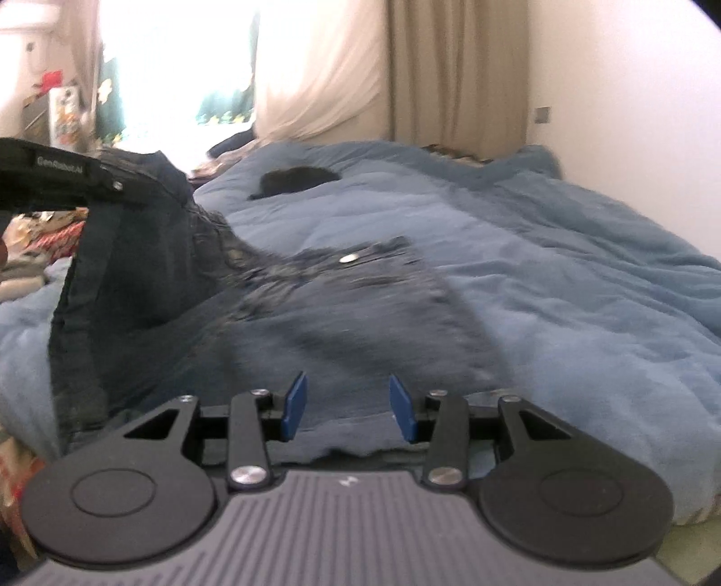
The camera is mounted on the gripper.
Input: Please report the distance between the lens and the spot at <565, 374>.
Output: 0.21 m.
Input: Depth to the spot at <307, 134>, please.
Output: It's about 1.81 m away.
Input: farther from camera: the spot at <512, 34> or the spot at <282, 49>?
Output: I'd go with the spot at <282, 49>.
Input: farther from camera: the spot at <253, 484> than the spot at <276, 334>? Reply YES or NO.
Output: NO.
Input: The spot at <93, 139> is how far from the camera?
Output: 1.98 m, roughly.
